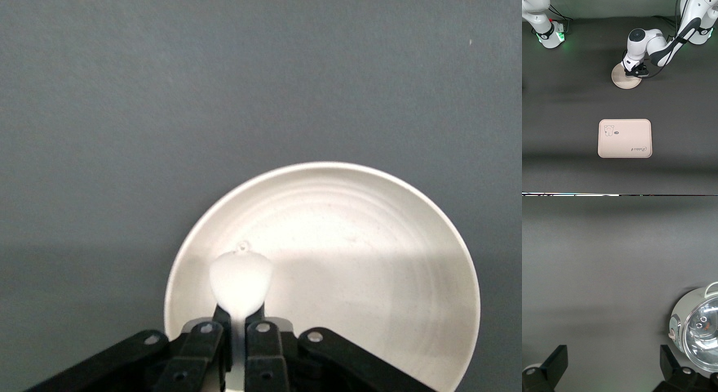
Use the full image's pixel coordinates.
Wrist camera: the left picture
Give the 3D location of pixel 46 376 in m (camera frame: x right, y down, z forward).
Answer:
(-0.160, 0.130, 0.232)

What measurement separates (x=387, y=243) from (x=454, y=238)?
40 millimetres

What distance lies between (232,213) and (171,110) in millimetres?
80

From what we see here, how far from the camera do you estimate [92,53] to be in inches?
8.06

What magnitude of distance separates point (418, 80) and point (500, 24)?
6.2 centimetres

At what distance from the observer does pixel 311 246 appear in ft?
0.71

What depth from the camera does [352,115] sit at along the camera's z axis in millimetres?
211

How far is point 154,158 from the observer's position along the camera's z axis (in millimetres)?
214

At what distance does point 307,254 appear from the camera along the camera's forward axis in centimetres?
21.8

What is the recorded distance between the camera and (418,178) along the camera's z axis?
0.706ft

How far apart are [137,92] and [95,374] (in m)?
0.17

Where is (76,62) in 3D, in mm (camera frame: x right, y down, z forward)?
(-123, -90, 205)

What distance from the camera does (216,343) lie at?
4.34 inches

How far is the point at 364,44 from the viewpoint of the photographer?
8.07 inches

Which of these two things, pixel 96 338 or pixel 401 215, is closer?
pixel 401 215
